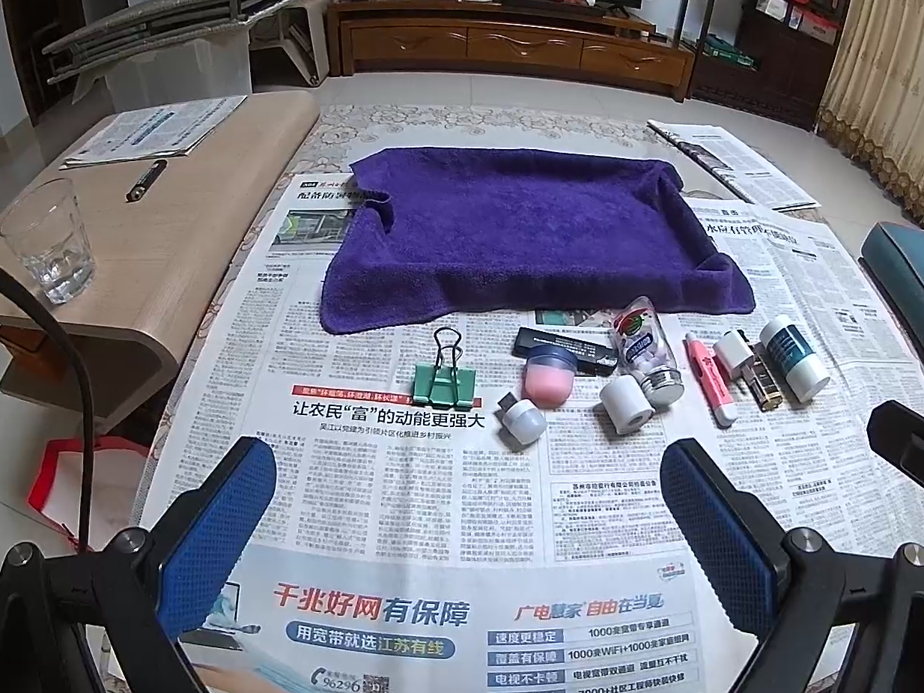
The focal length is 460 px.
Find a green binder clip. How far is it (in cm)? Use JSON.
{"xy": [441, 386], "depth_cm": 30.9}
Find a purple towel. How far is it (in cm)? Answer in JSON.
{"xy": [454, 227], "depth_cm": 44.3}
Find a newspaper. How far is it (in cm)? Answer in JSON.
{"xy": [716, 149], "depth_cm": 66.0}
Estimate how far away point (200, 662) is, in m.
0.170
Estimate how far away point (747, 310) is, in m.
0.390
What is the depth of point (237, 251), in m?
0.416
